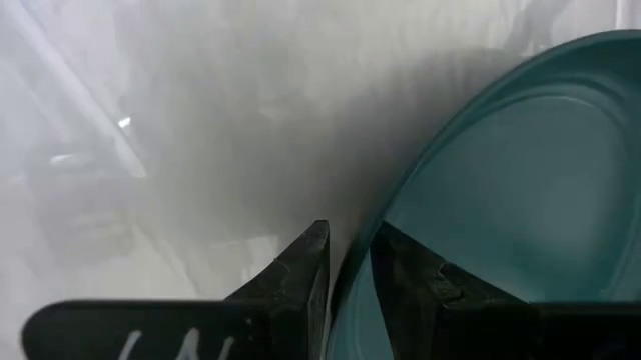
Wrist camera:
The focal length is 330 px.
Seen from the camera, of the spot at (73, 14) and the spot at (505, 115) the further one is the spot at (505, 115).
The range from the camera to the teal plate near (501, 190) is 140 mm.
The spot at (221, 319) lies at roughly 35 mm from the camera.
